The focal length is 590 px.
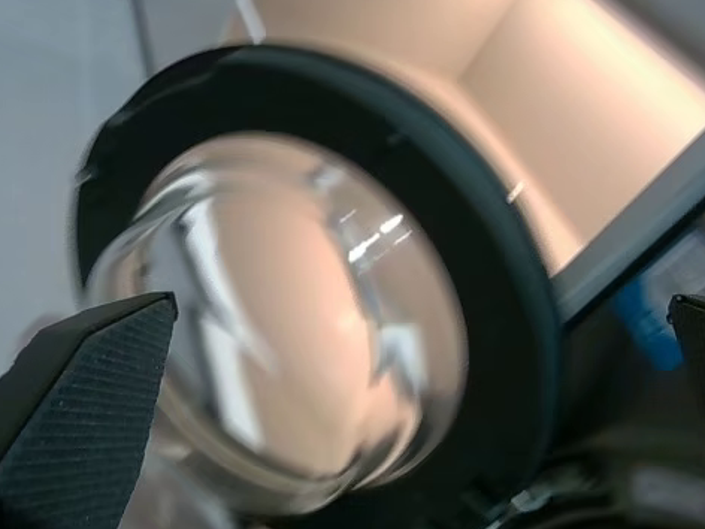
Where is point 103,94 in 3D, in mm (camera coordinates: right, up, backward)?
(-506, 346, -1190)

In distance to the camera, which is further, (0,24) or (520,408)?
(0,24)

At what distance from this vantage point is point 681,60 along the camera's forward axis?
0.33 metres

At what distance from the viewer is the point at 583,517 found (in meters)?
0.41

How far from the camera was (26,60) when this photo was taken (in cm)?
113.0

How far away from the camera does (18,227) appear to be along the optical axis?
2.910ft

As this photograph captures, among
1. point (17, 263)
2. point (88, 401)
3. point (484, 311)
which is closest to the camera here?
point (88, 401)

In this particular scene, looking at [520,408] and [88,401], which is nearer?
[88,401]

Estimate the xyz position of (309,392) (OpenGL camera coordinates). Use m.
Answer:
(-0.031, -0.093, -0.430)

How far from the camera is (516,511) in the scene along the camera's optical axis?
447mm

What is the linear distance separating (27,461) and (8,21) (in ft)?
4.55

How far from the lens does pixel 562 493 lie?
0.42m

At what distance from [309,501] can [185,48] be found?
0.93 m

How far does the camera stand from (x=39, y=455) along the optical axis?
69 mm

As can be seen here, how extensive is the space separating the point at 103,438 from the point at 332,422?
1.181 ft

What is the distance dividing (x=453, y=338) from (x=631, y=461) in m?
0.14

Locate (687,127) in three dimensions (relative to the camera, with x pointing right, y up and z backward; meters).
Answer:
(0.205, 0.084, -0.353)

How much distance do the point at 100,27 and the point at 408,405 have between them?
1.28 m

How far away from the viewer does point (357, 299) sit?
391 millimetres

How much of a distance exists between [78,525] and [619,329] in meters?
0.37

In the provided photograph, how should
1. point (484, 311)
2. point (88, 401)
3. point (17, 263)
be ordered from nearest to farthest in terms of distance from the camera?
1. point (88, 401)
2. point (484, 311)
3. point (17, 263)

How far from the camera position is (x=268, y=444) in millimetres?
438
